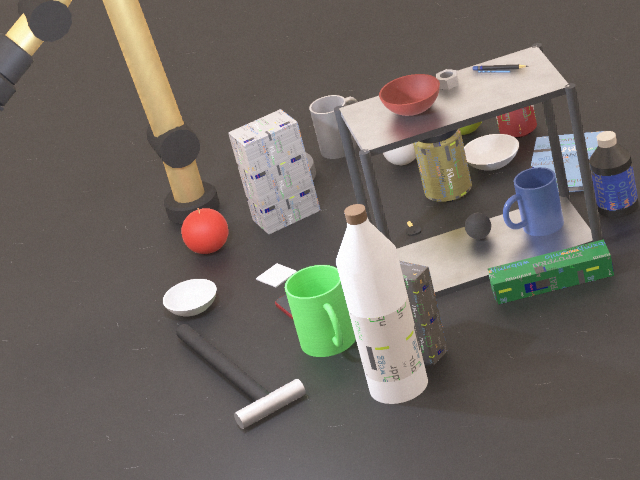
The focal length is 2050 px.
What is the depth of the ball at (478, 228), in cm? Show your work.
Actual size ≈ 4.0 cm
Edge pixels: (478, 213), (478, 238)
Apparent size = 238 − 213 = 25 px
Depth = focal length × actual size / apparent size = 2050 × 4.0 / 25 = 328.0 cm
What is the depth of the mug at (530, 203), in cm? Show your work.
Actual size ≈ 10.6 cm
Edge pixels: (524, 170), (536, 235)
Apparent size = √((536 − 524)² + (235 − 170)²) = 66 px
Depth = focal length × actual size / apparent size = 2050 × 10.6 / 66 = 329.2 cm
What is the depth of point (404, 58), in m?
3.927
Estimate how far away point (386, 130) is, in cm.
310.0
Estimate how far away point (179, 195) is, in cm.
356.9
